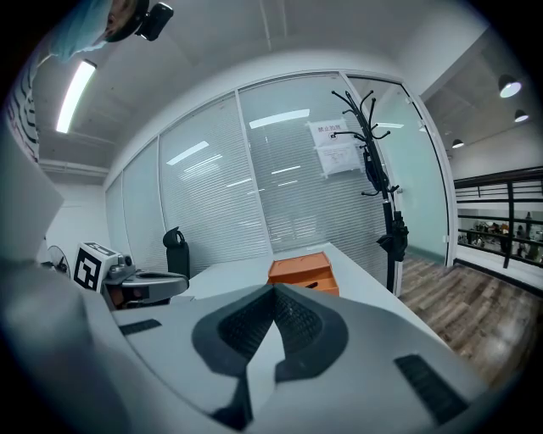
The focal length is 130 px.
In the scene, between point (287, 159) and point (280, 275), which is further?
point (287, 159)

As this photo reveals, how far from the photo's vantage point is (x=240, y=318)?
6.3 centimetres

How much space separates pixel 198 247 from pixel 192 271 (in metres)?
0.30

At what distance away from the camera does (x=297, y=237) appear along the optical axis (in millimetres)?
970

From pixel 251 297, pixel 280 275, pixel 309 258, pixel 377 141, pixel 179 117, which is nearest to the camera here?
pixel 251 297

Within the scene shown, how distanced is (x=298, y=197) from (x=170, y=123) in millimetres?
1770

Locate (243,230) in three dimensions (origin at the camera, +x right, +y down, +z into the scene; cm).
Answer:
(-23.0, 9.5, 101.4)

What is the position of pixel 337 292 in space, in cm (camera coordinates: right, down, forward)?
(18.1, 20.4, 30.8)

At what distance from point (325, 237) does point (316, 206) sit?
0.25 m

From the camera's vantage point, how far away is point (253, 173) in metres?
0.97

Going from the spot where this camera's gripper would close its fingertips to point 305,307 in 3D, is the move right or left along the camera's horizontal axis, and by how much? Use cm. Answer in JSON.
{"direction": "right", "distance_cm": 2.7}

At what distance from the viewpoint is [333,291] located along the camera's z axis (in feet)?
1.02

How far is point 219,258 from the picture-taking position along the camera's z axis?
3.496 feet

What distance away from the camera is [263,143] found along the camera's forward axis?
3.161 feet

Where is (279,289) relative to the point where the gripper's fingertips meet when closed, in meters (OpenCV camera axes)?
(0.013, 0.004, -0.010)

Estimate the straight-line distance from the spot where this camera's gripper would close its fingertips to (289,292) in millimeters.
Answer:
27

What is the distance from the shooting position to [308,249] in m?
0.90

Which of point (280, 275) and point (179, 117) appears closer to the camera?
point (280, 275)

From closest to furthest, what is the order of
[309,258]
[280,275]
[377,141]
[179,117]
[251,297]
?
[251,297], [280,275], [309,258], [377,141], [179,117]

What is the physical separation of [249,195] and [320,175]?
567mm

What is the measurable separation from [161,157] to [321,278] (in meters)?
1.92

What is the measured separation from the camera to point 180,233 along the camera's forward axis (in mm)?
1024

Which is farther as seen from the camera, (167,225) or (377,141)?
(167,225)

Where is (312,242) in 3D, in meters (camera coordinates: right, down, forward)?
(0.309, 0.183, 0.954)

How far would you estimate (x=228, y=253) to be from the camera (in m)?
1.05

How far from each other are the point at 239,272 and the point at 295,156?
926 mm

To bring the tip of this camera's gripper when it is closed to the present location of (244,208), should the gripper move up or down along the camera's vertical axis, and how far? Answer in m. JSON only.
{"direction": "up", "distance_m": 0.135}
